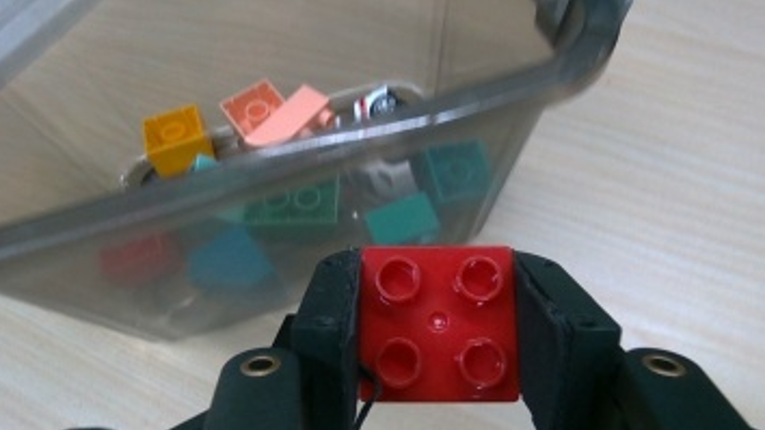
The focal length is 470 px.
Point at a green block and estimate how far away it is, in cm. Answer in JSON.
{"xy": [403, 221], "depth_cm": 20.0}
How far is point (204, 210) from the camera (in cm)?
12.1
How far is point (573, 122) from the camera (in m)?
0.288
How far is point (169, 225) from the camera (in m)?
0.122
